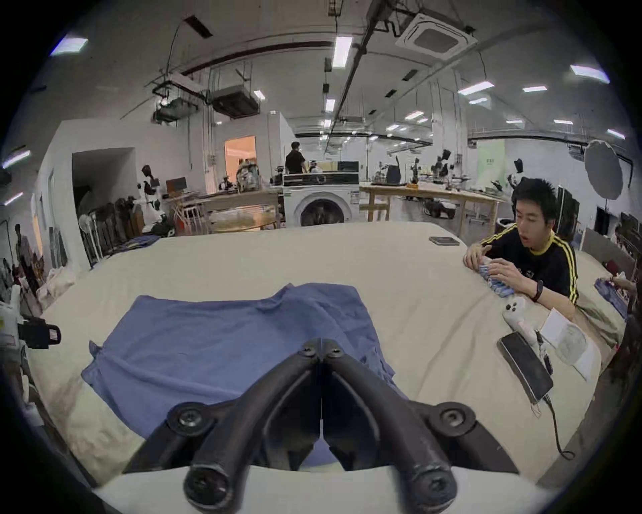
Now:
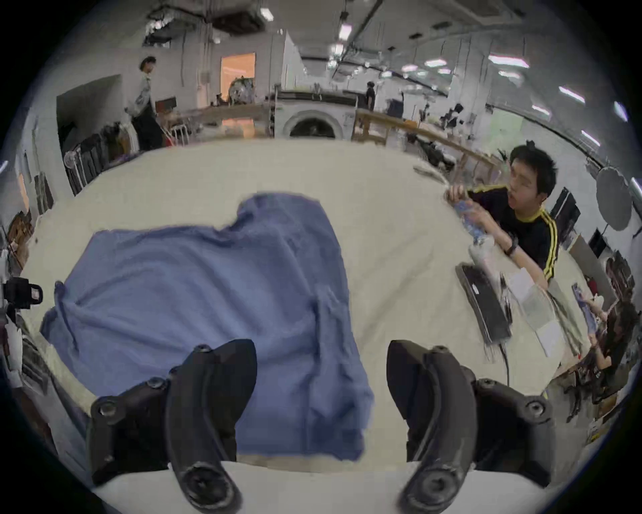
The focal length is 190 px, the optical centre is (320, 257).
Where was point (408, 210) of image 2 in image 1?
[440, 294]
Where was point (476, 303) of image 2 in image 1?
[520, 370]
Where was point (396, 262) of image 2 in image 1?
[444, 359]
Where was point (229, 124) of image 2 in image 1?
[240, 209]
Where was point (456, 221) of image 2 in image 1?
[483, 286]
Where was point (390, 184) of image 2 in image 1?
[415, 266]
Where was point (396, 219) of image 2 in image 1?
[432, 308]
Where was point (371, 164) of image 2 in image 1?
[390, 245]
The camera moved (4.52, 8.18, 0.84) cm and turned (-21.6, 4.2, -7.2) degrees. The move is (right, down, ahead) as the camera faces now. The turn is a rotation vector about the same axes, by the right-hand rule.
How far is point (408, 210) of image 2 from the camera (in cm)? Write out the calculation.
In image 1: (440, 294)
Lens distortion: too large to triangulate
Depth ≈ 43.5 cm
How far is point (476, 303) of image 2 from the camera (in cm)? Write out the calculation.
In image 1: (520, 370)
Lens distortion: too large to triangulate
Depth ≈ 24.7 cm
